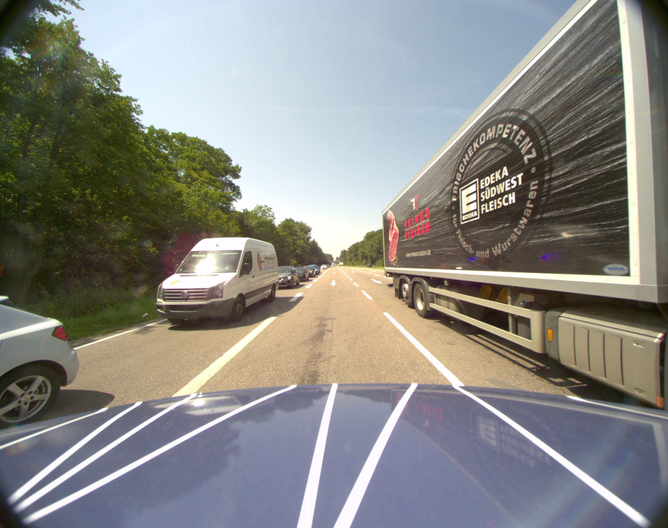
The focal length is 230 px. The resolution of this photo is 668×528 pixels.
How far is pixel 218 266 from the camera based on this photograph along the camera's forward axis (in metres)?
9.12

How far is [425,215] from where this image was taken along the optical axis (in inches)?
215

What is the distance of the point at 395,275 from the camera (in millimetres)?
8320

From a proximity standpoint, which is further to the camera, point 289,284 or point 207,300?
point 289,284

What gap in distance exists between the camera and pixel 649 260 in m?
1.68

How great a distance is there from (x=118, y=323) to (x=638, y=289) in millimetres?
10348

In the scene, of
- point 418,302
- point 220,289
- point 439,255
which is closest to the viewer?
point 439,255

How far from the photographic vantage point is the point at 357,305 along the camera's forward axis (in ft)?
30.2

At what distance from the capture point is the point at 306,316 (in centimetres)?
760

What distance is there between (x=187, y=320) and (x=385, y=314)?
551cm

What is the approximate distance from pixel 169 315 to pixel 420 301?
6.58 m

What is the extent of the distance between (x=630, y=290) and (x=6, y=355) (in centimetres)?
551

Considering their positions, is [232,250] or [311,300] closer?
[232,250]

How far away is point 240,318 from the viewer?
6.84 m

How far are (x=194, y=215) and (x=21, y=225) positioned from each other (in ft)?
45.7

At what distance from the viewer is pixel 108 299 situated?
28.2 ft

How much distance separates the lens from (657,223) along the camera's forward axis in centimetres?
163

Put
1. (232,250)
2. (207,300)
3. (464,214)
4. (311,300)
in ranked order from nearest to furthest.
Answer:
(464,214)
(207,300)
(232,250)
(311,300)

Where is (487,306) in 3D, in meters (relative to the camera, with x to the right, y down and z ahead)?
(2.88, 0.74, 4.43)

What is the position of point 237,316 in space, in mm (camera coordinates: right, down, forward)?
(-2791, 1434, 6703)

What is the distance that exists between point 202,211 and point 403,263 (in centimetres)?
2762

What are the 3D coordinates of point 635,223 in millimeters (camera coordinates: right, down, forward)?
(2204, -316, 1719)

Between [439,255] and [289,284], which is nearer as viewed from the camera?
[439,255]
